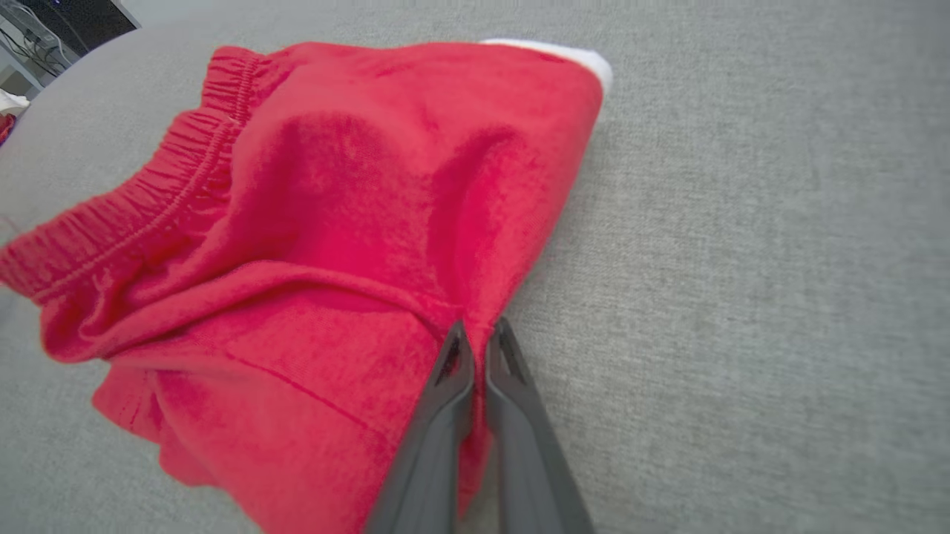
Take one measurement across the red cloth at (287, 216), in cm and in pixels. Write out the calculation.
Actual size ≈ 16.0 cm
Edge pixels: (202, 485), (342, 45)
Apparent size = √((342 − 202)² + (485 − 45)²) = 462 px
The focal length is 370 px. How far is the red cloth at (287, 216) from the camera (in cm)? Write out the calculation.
Depth = focal length × actual size ÷ apparent size = 370 × 16.0 ÷ 462 = 12.8 cm
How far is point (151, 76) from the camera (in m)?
0.288
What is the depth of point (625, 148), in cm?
12.9
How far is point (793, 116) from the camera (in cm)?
12.0
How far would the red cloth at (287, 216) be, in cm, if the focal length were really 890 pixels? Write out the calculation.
Depth = focal length × actual size ÷ apparent size = 890 × 16.0 ÷ 462 = 30.8 cm
